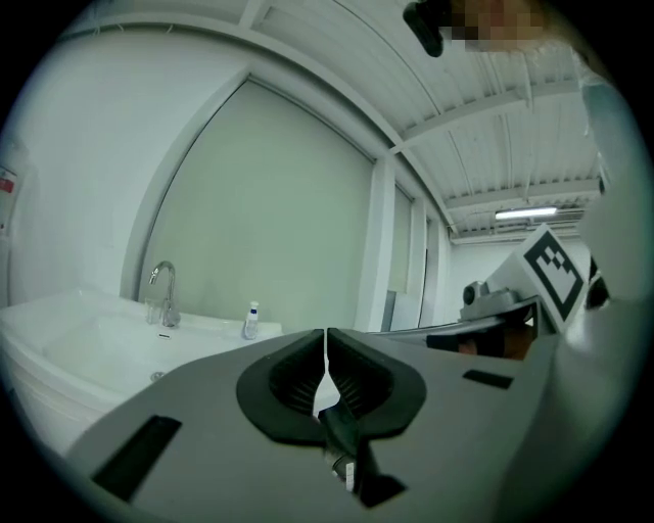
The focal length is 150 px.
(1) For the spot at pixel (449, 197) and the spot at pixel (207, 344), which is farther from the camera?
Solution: Of the spot at pixel (449, 197) and the spot at pixel (207, 344), the one farther from the camera is the spot at pixel (449, 197).
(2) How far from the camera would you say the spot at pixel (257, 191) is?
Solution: The depth of the spot at pixel (257, 191) is 33.9 inches.
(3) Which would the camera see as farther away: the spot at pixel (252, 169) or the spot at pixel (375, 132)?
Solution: As for the spot at pixel (252, 169) and the spot at pixel (375, 132), the farther away is the spot at pixel (375, 132).
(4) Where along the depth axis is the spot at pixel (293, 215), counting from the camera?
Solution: From the viewpoint of this photo, the spot at pixel (293, 215) is 39.8 inches away.
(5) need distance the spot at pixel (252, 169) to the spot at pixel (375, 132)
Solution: The spot at pixel (252, 169) and the spot at pixel (375, 132) sit about 57.3 inches from each other.
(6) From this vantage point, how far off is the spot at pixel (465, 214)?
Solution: The range from the camera to the spot at pixel (465, 214) is 99.5 inches.
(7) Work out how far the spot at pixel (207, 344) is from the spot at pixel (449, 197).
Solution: Between the spot at pixel (207, 344) and the spot at pixel (449, 197), the distance is 143.7 inches.
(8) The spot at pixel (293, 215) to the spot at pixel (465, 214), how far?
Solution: Between the spot at pixel (293, 215) and the spot at pixel (465, 214), the distance is 141.3 inches.
